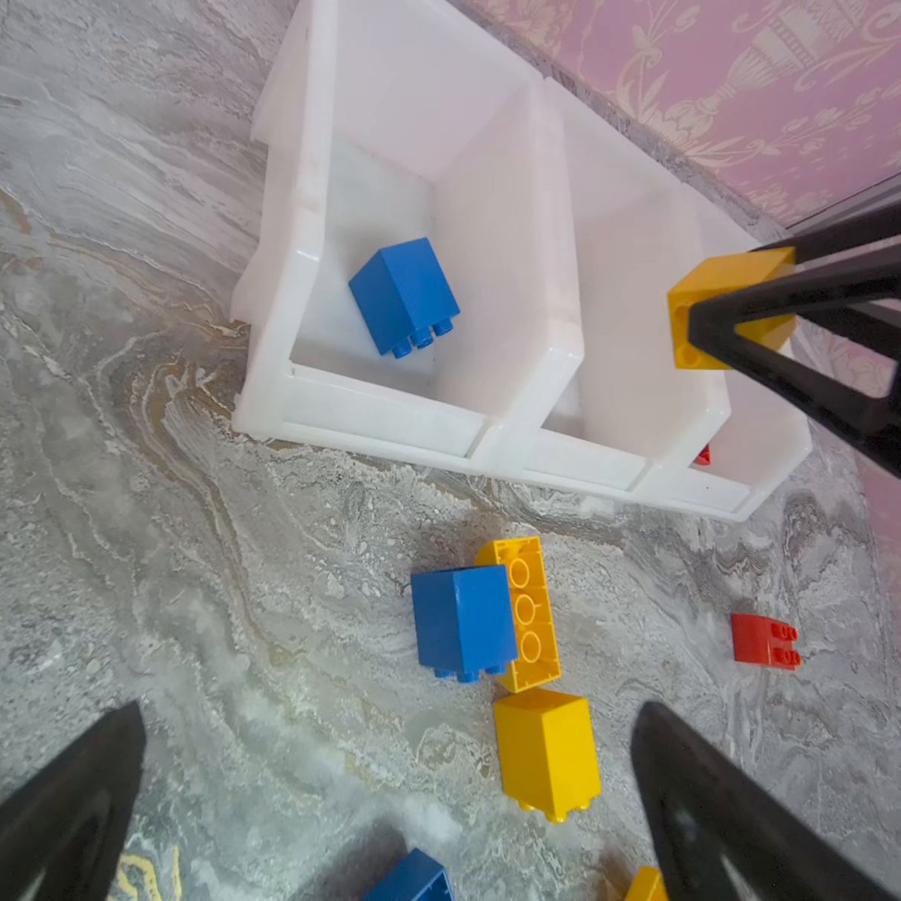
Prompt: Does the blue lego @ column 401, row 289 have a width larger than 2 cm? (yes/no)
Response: Yes

